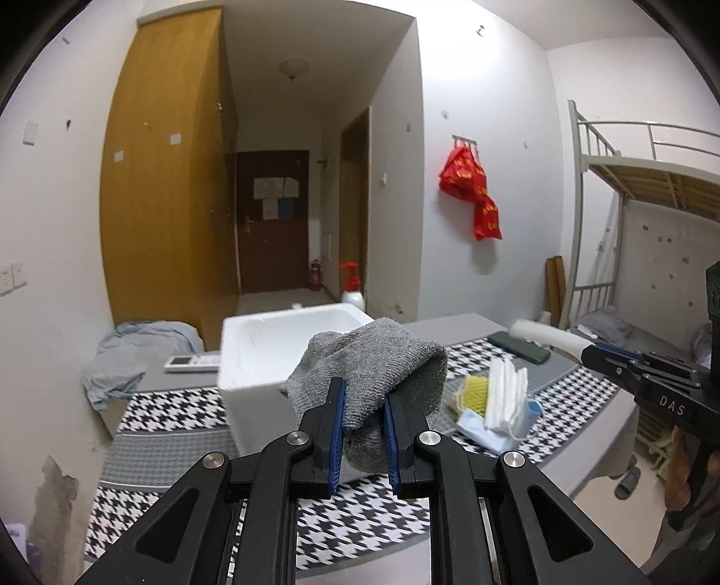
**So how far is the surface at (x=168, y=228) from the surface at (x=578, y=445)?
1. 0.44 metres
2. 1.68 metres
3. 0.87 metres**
2

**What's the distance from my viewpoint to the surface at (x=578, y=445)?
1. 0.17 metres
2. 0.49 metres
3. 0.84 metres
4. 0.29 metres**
4

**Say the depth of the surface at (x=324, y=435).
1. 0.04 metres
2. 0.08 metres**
2

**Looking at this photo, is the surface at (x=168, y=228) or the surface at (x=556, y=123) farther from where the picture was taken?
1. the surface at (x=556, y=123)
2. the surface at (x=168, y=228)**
1

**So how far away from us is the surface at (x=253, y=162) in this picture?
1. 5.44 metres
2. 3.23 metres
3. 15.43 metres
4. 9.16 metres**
2

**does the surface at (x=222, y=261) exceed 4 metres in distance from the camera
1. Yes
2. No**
2

